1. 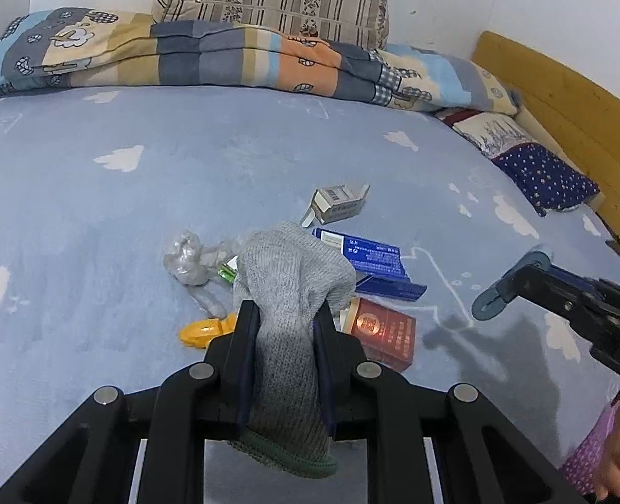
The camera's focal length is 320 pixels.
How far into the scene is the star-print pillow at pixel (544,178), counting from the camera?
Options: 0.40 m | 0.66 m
0.66 m
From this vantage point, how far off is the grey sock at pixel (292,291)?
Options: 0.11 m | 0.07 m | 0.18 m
0.11 m
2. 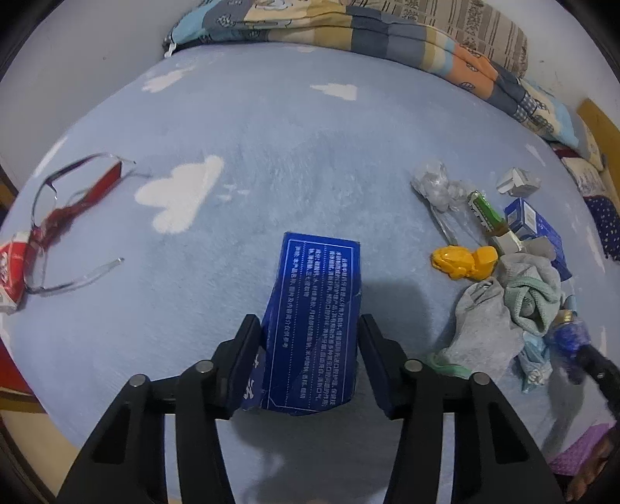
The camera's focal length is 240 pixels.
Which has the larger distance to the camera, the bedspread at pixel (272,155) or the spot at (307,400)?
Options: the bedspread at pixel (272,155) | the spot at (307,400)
the bedspread at pixel (272,155)
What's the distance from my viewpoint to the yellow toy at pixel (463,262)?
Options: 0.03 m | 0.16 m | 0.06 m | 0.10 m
0.16 m
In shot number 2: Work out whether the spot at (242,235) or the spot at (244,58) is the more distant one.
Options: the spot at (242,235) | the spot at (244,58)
the spot at (244,58)
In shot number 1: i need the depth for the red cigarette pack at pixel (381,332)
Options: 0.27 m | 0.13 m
0.27 m
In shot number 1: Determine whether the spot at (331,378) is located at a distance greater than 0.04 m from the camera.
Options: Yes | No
Yes
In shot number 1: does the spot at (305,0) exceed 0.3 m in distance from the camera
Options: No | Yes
Yes
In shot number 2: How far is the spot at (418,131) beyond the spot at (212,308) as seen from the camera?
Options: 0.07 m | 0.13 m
0.13 m
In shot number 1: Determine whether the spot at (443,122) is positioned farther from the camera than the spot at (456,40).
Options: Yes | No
No
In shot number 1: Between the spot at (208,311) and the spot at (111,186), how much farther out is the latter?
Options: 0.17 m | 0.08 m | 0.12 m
0.08 m
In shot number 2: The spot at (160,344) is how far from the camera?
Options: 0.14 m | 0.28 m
0.14 m
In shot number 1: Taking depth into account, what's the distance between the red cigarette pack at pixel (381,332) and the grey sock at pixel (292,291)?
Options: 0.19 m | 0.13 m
0.19 m
